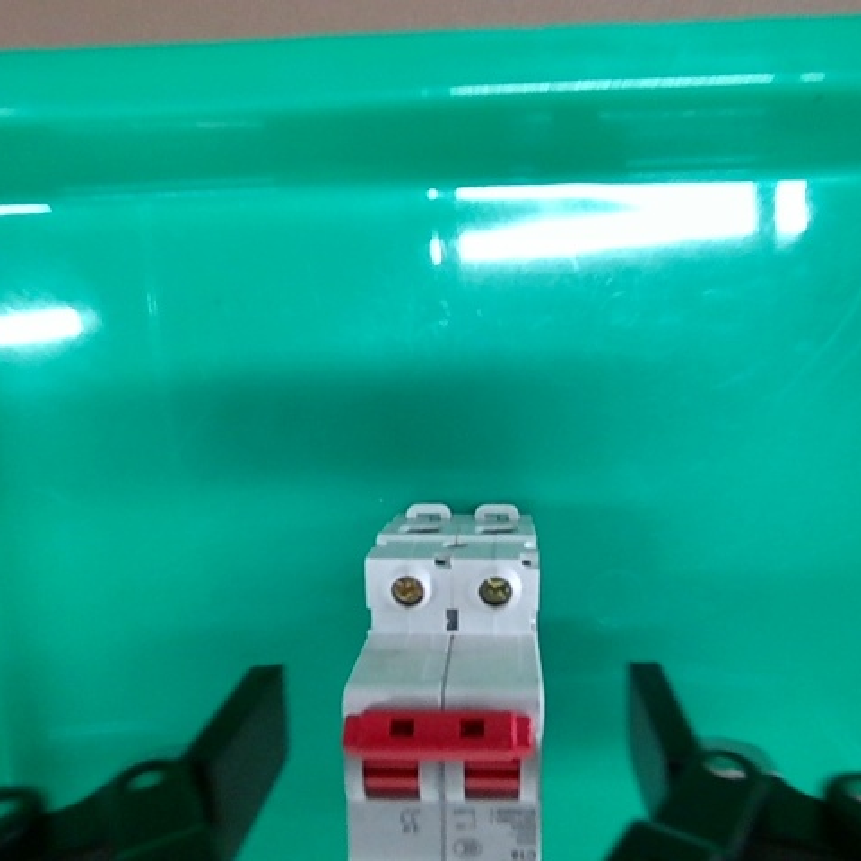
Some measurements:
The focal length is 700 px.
<question>What is the distance between the camera and the red switch bar at (408, 734)? No need to be exact.</question>
<answer>12 centimetres.</answer>
<question>How long is it, the red switch bar at (408, 734)? No need to be exact.</question>
<answer>3 centimetres.</answer>
